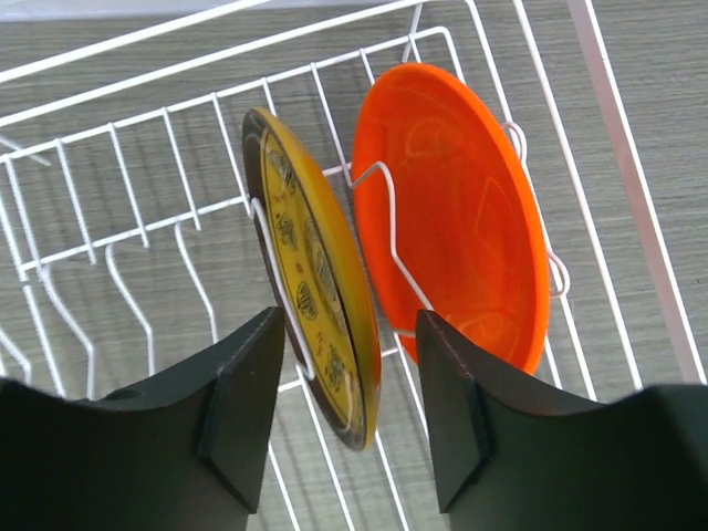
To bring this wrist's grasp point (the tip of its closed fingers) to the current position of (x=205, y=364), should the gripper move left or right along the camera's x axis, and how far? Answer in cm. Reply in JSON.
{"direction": "left", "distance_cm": 2.9}

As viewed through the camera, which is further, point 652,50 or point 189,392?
point 652,50

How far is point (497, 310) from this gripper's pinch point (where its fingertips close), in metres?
0.057

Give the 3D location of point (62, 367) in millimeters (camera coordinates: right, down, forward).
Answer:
(-181, 64, 265)

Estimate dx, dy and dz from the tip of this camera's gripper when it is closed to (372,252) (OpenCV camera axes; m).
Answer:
(0.012, -0.025, 0.103)

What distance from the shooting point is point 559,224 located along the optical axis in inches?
10.89

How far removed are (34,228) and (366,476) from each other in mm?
257

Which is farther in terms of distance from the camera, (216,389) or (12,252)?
(12,252)

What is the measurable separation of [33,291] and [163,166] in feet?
0.363

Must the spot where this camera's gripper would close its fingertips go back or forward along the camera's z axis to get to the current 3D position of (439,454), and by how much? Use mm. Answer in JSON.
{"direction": "back", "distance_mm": 46}

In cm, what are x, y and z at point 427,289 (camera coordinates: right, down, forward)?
(3.4, 1.2, 20.8)

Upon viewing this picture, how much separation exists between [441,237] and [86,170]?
0.221m

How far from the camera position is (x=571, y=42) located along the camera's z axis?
27.6 centimetres

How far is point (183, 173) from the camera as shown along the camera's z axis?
0.266 meters

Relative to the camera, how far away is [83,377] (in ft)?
0.871

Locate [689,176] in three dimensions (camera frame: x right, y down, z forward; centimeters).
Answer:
(21.9, -5.8, 28.1)

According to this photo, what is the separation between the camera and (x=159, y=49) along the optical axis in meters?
0.265

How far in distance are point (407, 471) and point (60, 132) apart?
0.302m

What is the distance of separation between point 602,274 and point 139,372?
0.300m

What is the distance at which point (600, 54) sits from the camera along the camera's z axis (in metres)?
0.278

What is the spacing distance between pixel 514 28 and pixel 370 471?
0.975 ft

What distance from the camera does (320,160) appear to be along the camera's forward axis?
0.883ft

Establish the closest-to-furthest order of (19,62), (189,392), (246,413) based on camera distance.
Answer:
(189,392), (246,413), (19,62)

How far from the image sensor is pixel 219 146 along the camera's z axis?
0.267 meters

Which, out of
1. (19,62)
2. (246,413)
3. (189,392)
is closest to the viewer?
(189,392)

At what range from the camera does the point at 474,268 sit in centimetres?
17.2
